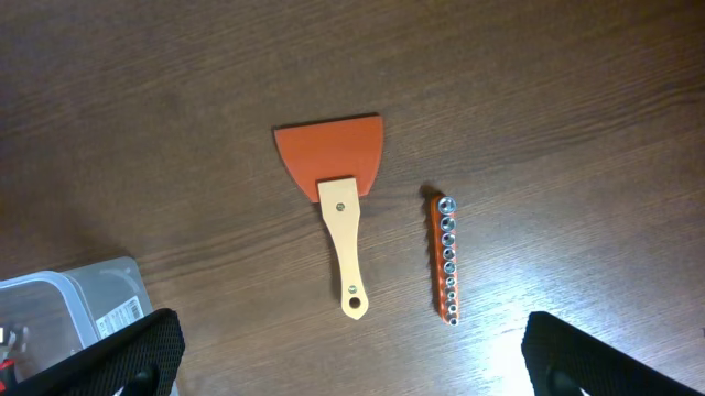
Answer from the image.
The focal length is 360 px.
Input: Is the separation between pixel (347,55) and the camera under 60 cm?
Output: yes
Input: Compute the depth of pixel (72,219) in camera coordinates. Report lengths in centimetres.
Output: approx. 33.2 cm
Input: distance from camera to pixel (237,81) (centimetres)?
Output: approx. 32.7 cm
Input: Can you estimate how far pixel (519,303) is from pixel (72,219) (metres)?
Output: approx. 0.433 m
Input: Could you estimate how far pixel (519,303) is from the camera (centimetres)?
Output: approx. 34.6 cm
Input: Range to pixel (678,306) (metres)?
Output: approx. 0.350 m
